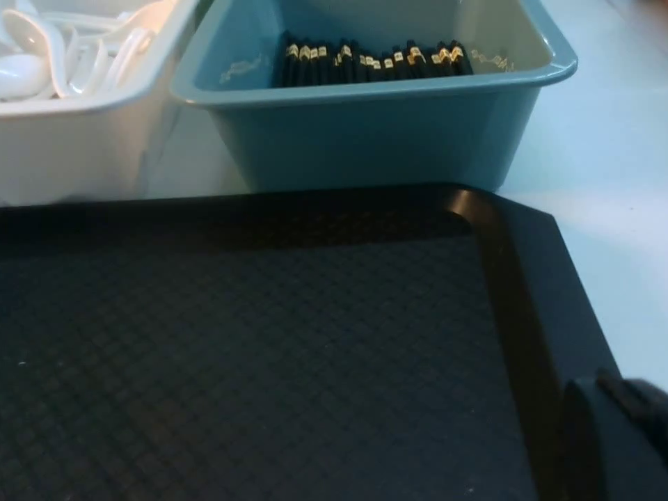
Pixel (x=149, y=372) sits 31.4 cm from the camera.
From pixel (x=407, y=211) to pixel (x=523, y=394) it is 15.3 cm.
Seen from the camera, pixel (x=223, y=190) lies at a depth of 44.1 cm.
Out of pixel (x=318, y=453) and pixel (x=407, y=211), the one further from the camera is pixel (x=407, y=211).
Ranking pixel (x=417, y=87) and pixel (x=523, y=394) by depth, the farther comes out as pixel (x=417, y=87).
